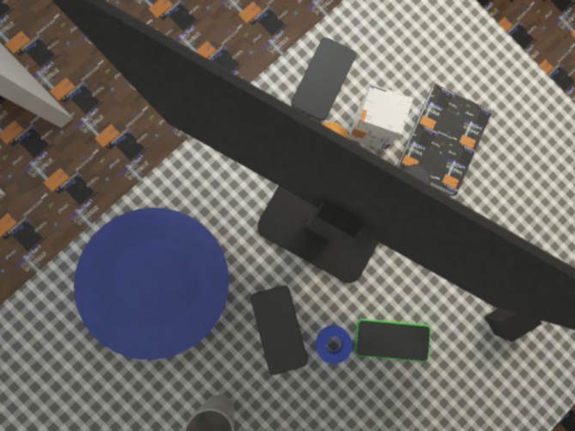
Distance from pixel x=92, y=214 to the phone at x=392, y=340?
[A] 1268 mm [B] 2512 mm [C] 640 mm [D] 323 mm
A
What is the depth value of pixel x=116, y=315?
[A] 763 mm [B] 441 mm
A
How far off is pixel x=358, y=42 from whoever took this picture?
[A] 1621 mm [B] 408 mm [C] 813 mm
C
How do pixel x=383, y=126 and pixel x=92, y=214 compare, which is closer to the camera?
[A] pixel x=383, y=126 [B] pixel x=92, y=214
A
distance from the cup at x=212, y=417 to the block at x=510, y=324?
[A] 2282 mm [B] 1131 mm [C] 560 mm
C
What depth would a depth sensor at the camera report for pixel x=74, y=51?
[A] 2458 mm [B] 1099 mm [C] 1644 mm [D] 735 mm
C
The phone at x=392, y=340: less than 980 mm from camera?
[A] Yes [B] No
A
